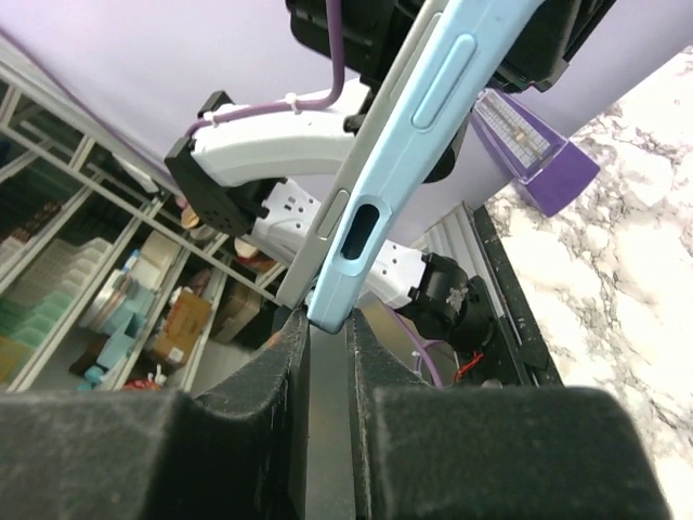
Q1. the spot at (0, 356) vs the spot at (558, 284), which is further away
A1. the spot at (0, 356)

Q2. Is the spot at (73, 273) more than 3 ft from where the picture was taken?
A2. yes

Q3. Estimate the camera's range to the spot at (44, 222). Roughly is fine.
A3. about 7 ft

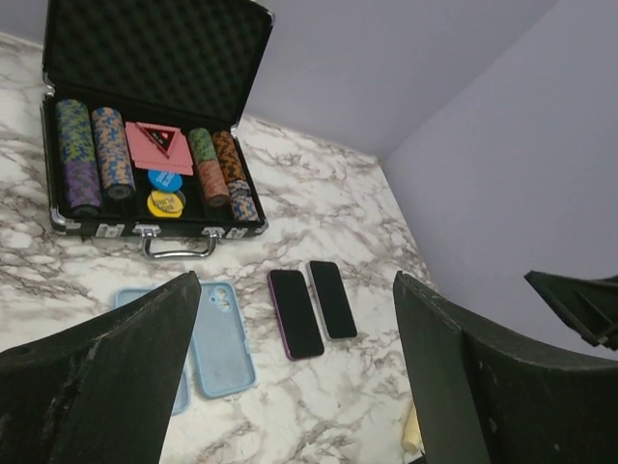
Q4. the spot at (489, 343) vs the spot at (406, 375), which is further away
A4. the spot at (406, 375)

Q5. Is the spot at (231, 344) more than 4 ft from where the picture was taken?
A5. no

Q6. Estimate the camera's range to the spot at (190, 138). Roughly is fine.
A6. about 2 ft

